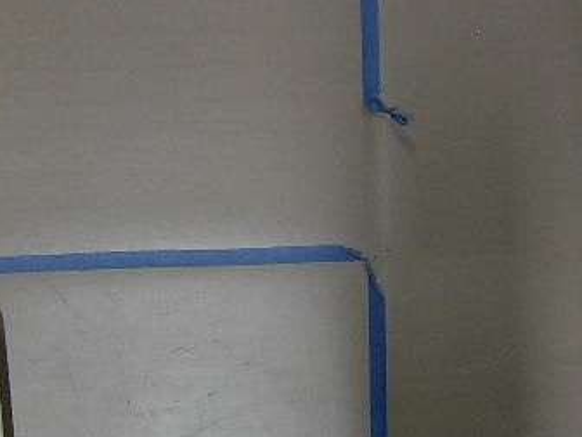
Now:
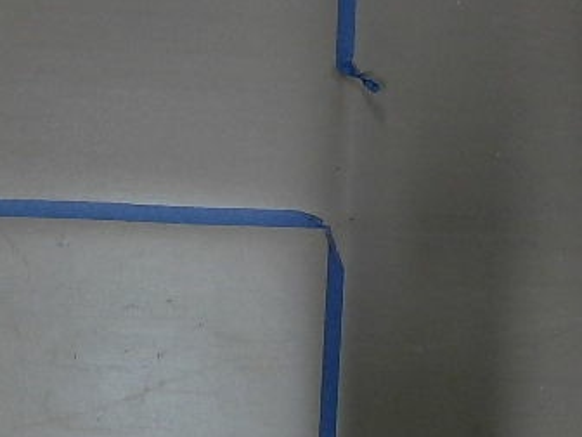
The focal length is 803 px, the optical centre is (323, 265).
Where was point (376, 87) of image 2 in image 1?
[404, 121]
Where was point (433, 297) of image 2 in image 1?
[474, 320]
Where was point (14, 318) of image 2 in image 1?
[68, 368]
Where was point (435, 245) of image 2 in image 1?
[472, 269]
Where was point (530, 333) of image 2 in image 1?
[572, 349]
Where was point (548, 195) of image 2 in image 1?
[579, 212]
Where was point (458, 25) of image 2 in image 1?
[479, 54]
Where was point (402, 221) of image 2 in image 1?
[438, 248]
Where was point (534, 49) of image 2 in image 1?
[556, 71]
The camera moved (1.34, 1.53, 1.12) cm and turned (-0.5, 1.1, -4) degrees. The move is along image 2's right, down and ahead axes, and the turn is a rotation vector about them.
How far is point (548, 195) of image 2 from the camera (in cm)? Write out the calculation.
Match in image 1: (579, 212)
Lens distortion: small
Corrected for the turn = (579, 212) rotated by (0.5, -1.1, 4) degrees = (566, 223)
Parallax in y = 223 - 195 = 28 px
Pixels from centre = 223 - 265 = -42 px
Depth = (focal length * move down - pixels from centre * move ahead) / parallax = (803 * 1.53 - (-42) * 1.12) / 28 = (1228.59 - (-47.04)) / 28 = 1275.63 / 28 = 45.6 cm
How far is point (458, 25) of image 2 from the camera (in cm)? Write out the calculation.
Match in image 1: (479, 54)
Lens distortion: small
Corrected for the turn = (479, 54) rotated by (0.5, -1.1, 4) degrees = (478, 58)
Parallax in y = 58 - 25 = 33 px
Pixels from centre = 58 - 265 = -207 px
Depth = (focal length * move down - pixels from centre * move ahead) / parallax = (803 * 1.53 - (-207) * 1.12) / 33 = (1228.59 - (-231.84)) / 33 = 1460.43 / 33 = 44.3 cm
